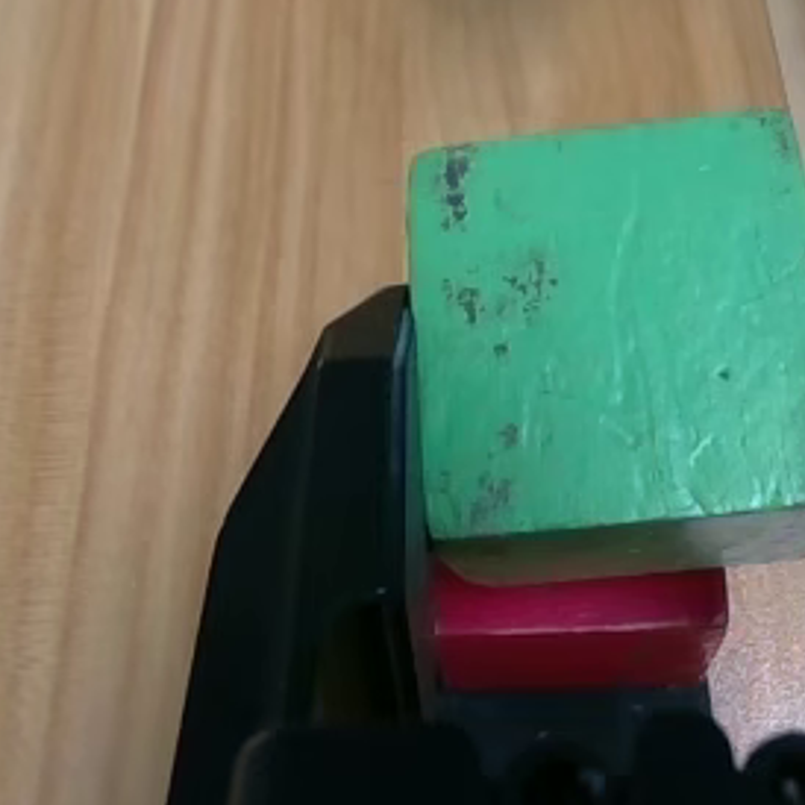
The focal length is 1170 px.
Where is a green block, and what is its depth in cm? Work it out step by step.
Pixel: (630, 377)
Opposite edges: (599, 129), (648, 570)
Size in pixels = √((648 - 599)² + (570 - 129)²) = 444 px
True size ≈ 4.6 cm
Depth = focal length × true size / size in pixels = 1170 × 4.6 / 444 = 12.1 cm
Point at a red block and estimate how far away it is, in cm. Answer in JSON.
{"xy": [612, 633], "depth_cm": 12.9}
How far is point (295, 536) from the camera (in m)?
0.088
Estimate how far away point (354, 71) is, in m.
0.254
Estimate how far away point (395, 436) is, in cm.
9.8
